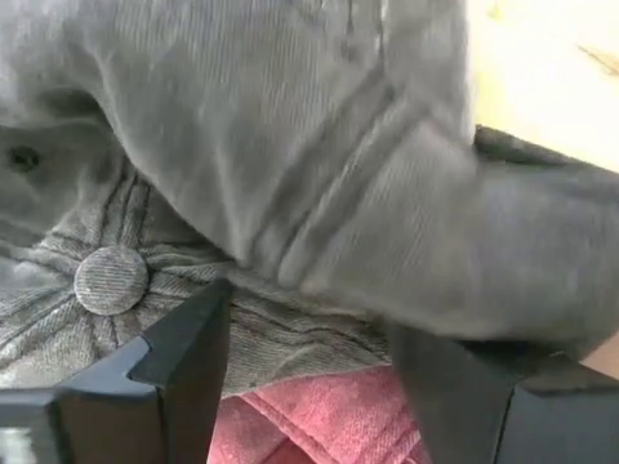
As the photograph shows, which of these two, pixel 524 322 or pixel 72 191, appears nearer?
pixel 524 322

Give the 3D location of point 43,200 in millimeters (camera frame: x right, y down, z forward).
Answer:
(-71, -9, 107)

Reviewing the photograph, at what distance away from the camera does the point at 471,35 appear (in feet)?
0.235

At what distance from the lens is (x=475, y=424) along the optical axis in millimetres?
70

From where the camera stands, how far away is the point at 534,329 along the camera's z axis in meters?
0.070

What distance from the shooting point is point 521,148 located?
73 millimetres

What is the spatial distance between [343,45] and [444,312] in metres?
0.046

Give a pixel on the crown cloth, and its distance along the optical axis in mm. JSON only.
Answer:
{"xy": [292, 328], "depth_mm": 98}

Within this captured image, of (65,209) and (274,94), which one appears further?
(65,209)

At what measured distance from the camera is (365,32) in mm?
67

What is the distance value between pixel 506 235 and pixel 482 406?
2.7 cm

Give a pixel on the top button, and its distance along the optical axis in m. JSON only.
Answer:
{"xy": [111, 280], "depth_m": 0.099}

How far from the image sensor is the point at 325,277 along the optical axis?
0.241ft

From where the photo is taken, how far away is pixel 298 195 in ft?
0.235

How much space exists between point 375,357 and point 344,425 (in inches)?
0.89

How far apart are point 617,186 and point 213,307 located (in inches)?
2.89

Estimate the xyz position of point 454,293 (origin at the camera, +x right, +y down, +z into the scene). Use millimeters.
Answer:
(23, 10, 70)

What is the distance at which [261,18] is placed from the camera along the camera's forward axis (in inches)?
2.59
